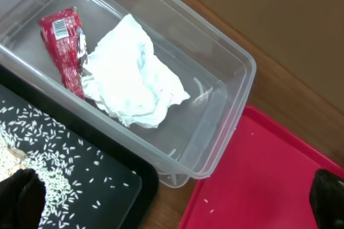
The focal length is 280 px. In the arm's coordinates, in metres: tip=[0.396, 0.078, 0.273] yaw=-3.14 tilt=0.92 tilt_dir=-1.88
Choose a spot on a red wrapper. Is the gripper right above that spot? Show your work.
Red wrapper: pixel (63, 46)
Spot straight below the gripper: (88, 197)
Error right in the image ≈ -0.058 m
Error up in the image ≈ 0.182 m
Image right, in the arm's axes = (cos(yaw), sin(yaw)) = (cos(-3.14), sin(-3.14)) = (-1.000, -0.002)
Image up, in the arm's axes = (-sin(yaw), cos(yaw)) = (0.002, -1.000)
Move = error right × image right + error up × image up = -0.058 × (-1.000, -0.002) + 0.182 × (0.002, -1.000) = (0.058, -0.182) m
New position = tip + move = (0.396, 0.078) + (0.058, -0.182) = (0.454, -0.104) m
Distance to move = √(0.058² + (-0.182)²) = 0.191 m
Lined up (within 0.02 m)? 0.191 ≥ 0.02, so no
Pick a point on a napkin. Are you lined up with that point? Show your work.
Napkin: pixel (130, 72)
Spot straight below the gripper: (88, 197)
Error right in the image ≈ 0.031 m
Error up in the image ≈ 0.160 m
Image right, in the arm's axes = (cos(yaw), sin(yaw)) = (cos(-3.14), sin(-3.14)) = (-1.000, -0.002)
Image up, in the arm's axes = (-sin(yaw), cos(yaw)) = (0.002, -1.000)
Move = error right × image right + error up × image up = 0.031 × (-1.000, -0.002) + 0.160 × (0.002, -1.000) = (-0.031, -0.160) m
New position = tip + move = (0.396, 0.078) + (-0.031, -0.160) = (0.365, -0.082) m
Distance to move = √((-0.031)² + (-0.160)²) = 0.163 m
Lined up (within 0.02 m)? 0.163 ≥ 0.02, so no
